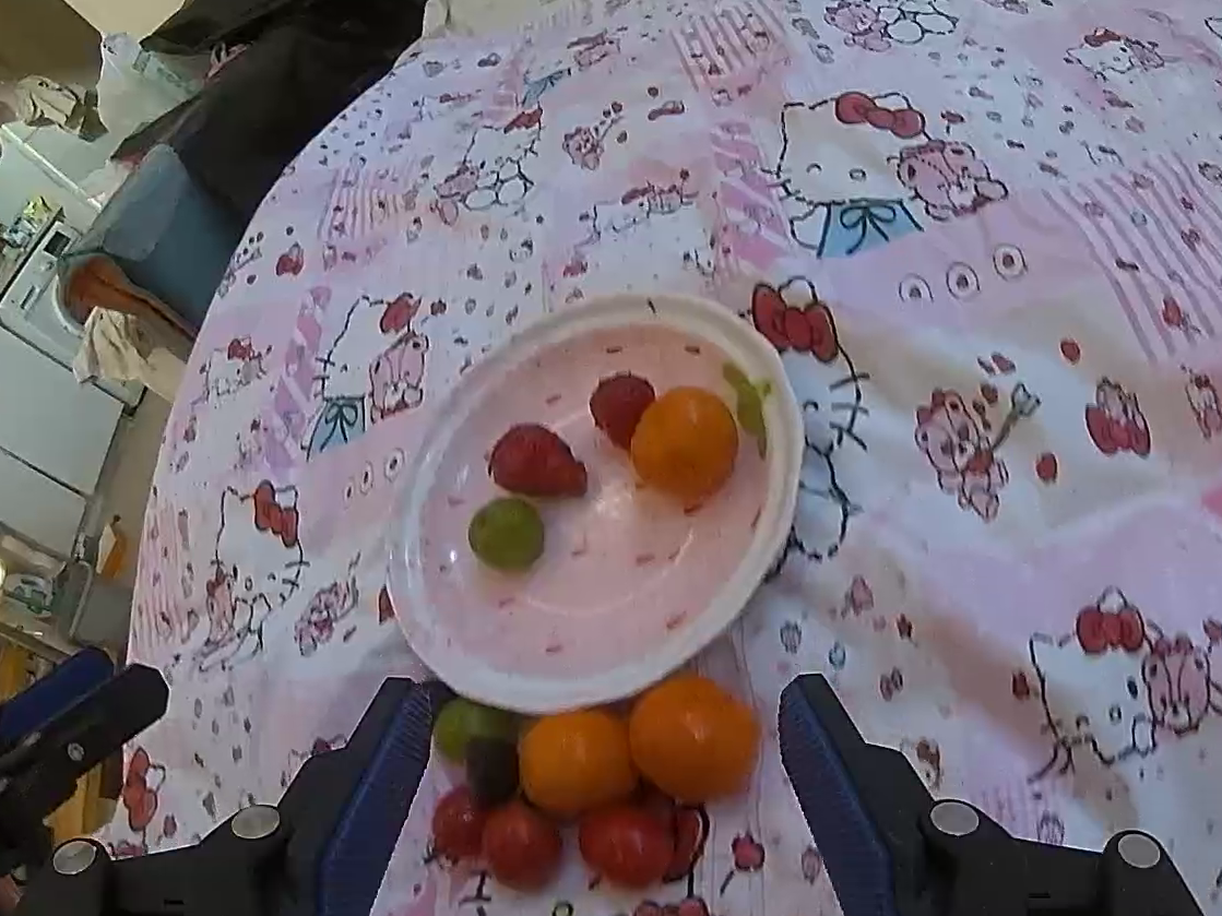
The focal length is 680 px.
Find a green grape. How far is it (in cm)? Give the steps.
Position in the image: (507, 534)
Edge pixels: (466, 533), (544, 533)
Size in the image = 544 - 466 = 78 px
Real size ≈ 3.5 cm
Distance from the camera = focal length * real size / size in the image = 680 * 3.5 / 78 = 30.5 cm
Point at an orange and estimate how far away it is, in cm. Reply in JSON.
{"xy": [684, 441], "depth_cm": 25.7}
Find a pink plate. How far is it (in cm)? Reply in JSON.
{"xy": [611, 632], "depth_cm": 26.7}
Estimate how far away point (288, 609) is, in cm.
35.9
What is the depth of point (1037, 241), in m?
0.22
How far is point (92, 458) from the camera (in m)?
2.10
